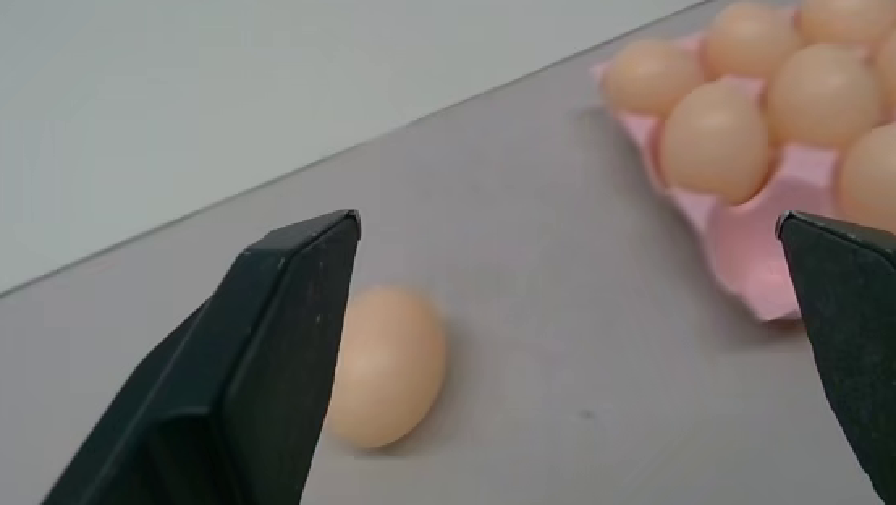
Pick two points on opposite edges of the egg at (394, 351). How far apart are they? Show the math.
True size ~ 4.6 cm
Edges: (377, 449), (406, 288)
Apparent size = sqrt((406 - 377)**2 + (449 - 288)**2) = 164 px
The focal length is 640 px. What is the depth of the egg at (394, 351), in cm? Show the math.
Distance from the camera = focal length * true size / apparent size = 640 * 4.6 / 164 = 18.0 cm
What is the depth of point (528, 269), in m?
0.23
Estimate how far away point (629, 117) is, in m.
0.25
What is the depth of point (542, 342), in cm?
20.5
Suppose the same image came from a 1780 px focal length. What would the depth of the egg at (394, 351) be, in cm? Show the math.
Distance from the camera = focal length * true size / apparent size = 1780 * 4.6 / 164 = 49.9 cm
